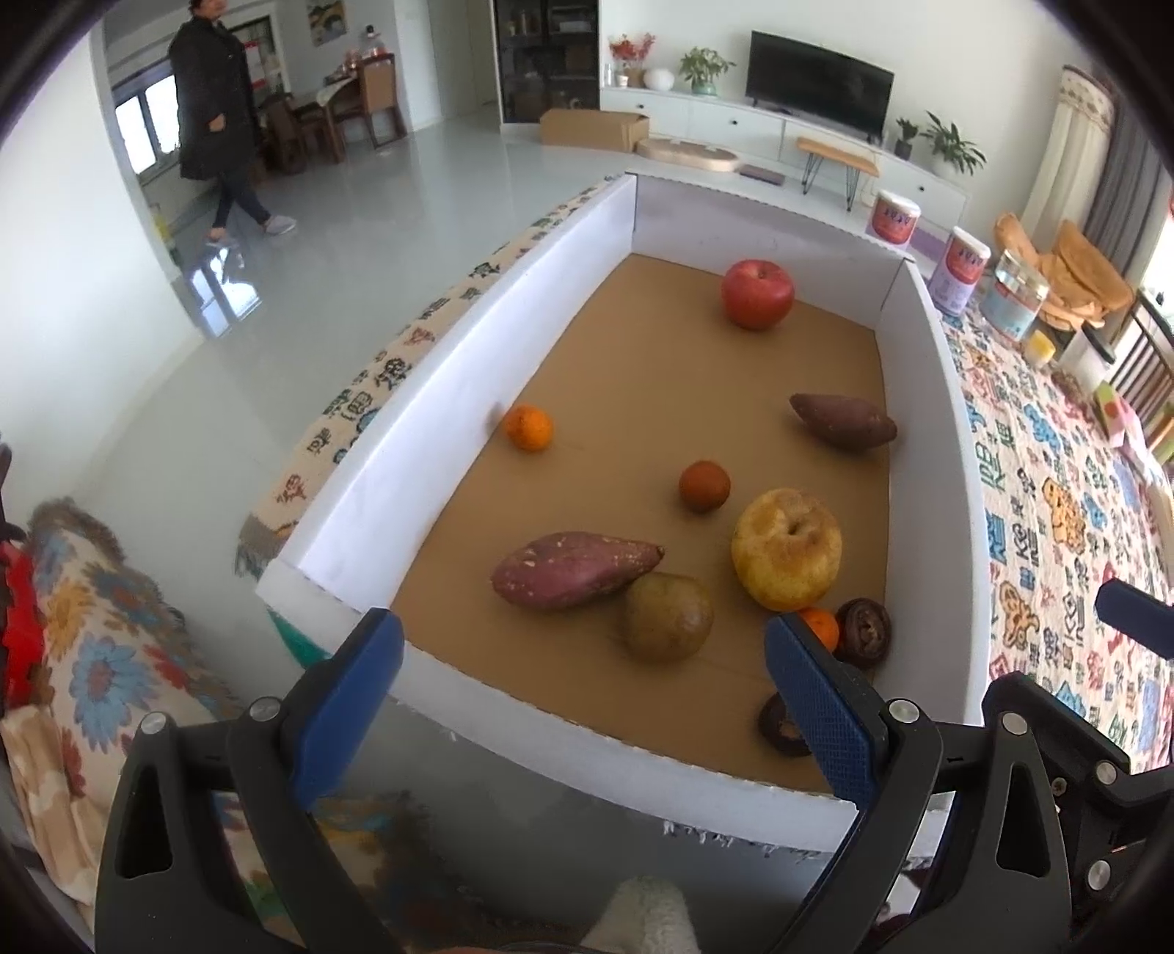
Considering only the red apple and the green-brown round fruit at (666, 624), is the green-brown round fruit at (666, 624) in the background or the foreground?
the foreground
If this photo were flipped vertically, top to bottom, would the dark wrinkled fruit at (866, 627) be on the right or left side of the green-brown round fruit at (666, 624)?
right
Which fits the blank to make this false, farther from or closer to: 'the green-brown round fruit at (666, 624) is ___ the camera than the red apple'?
farther from
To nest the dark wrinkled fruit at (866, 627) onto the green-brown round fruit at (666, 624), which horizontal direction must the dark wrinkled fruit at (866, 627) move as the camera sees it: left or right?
left
